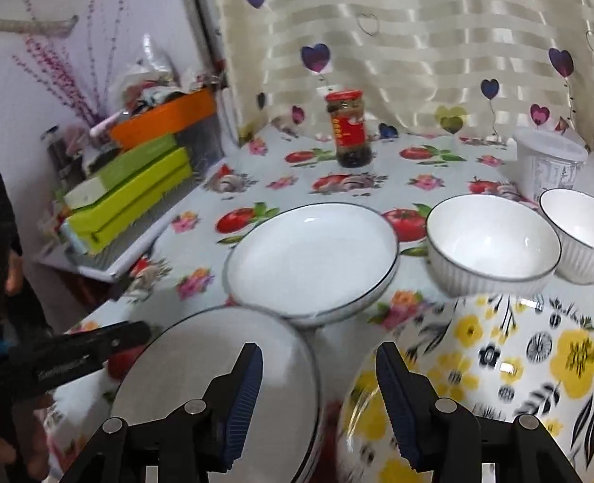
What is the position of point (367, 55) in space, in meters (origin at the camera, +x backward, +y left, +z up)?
(-0.487, -0.131, 0.380)

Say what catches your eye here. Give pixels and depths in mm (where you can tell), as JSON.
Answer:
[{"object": "curtain", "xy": [411, 25]}, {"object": "flowered plate", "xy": [506, 394], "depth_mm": 135}, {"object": "white tub", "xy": [548, 162], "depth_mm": 251}, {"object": "shallow white dish", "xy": [312, 261], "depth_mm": 313}, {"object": "red-capped jar", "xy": [350, 129], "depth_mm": 464}]

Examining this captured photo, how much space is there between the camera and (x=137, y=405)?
0.175 metres

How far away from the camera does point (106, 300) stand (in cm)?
37.9

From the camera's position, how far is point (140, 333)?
0.649 ft

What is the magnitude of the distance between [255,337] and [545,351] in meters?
0.203

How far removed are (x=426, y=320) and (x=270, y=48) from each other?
0.660m

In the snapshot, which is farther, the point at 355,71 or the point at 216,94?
the point at 216,94

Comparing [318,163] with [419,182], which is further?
[318,163]

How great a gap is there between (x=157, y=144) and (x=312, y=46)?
0.381 meters

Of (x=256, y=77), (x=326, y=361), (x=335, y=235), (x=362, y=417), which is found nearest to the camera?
(x=362, y=417)

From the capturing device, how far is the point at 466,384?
152 mm

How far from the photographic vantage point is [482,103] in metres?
0.460

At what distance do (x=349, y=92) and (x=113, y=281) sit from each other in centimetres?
51.8

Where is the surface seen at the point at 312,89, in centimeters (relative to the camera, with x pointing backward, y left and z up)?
(-58.9, -3.0, 34.3)

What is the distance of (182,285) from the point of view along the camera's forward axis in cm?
34.3

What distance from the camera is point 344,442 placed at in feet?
0.383

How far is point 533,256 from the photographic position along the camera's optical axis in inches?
7.81
